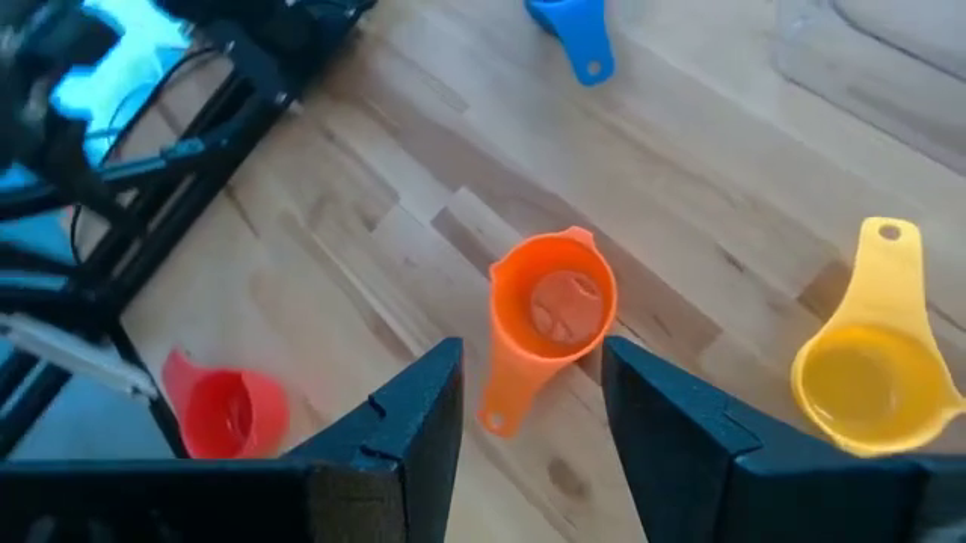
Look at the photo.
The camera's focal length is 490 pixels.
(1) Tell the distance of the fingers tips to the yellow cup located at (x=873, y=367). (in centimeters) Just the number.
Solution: 29.7
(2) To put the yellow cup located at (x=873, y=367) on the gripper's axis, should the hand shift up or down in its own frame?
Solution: down
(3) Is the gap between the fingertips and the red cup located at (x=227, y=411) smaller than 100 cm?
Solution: Yes.
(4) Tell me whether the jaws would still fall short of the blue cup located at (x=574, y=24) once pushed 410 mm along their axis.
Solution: No.
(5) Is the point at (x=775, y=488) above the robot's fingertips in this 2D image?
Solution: No.
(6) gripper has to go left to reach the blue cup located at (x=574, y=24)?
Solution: No.
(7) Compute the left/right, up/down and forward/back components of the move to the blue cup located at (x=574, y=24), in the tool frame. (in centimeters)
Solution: 5.0 to the right, then 10.2 up, then 30.9 forward
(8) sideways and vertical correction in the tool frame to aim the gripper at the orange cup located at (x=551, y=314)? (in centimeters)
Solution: 3.4 to the right, then 10.5 down
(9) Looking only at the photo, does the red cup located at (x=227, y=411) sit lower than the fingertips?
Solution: Yes.
